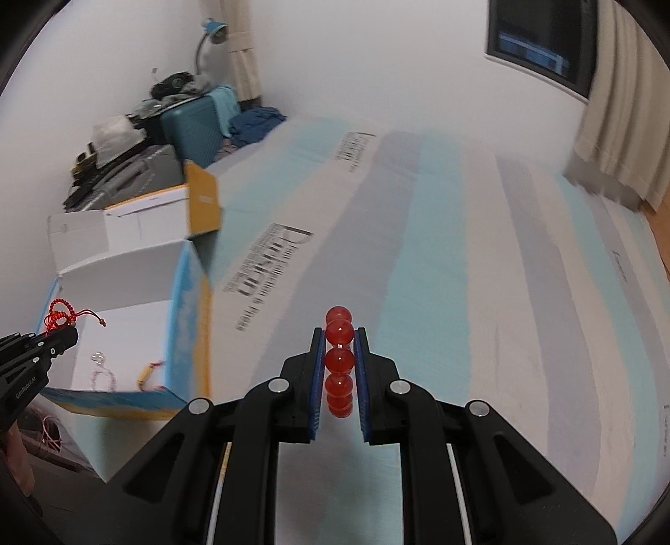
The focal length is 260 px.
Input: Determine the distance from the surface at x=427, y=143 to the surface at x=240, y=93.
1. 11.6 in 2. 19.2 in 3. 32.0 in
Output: 3
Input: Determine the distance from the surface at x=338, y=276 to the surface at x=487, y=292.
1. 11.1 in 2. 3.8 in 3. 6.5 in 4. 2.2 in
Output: 1
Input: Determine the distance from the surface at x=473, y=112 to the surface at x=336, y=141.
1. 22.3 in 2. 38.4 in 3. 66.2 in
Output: 1
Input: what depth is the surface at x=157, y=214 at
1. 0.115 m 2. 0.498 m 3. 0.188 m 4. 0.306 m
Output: 2
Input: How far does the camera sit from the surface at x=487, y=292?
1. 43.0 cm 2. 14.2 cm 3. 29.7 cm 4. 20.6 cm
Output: 1
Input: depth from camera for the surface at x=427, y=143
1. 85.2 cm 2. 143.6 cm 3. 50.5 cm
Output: 1
